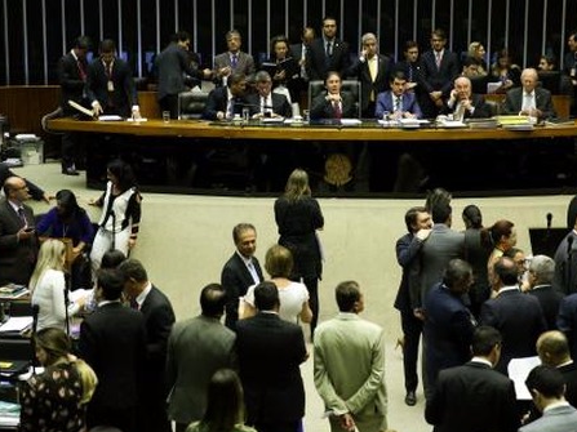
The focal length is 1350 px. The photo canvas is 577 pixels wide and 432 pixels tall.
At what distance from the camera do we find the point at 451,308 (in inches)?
317

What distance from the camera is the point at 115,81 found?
1492 centimetres

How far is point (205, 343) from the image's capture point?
7.56 meters

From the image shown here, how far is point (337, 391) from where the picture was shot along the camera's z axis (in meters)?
7.75

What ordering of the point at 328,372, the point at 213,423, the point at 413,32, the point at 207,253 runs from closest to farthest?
the point at 213,423, the point at 328,372, the point at 207,253, the point at 413,32

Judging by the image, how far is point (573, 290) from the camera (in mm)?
9476

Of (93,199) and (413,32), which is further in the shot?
(413,32)

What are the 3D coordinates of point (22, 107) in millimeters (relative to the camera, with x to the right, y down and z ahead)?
(-3438, -1403, 17561)

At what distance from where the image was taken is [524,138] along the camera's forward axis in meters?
13.6

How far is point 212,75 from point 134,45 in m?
3.34

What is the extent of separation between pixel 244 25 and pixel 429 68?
13.0 ft

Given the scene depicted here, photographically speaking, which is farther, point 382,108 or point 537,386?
point 382,108

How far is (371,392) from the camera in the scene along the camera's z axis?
7671mm

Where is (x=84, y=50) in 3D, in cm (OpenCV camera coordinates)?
(-230, -187, 1532)

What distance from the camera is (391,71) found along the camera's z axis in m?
15.1

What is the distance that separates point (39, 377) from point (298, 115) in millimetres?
7814

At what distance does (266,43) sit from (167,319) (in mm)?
10975

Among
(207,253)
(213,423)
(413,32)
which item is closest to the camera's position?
(213,423)

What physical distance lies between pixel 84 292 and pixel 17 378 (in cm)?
133

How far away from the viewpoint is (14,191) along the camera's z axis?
11.3 metres

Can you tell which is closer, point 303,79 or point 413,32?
point 303,79

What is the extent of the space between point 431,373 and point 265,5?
10885 millimetres

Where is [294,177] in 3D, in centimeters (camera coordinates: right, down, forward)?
(5, -32, 1100)
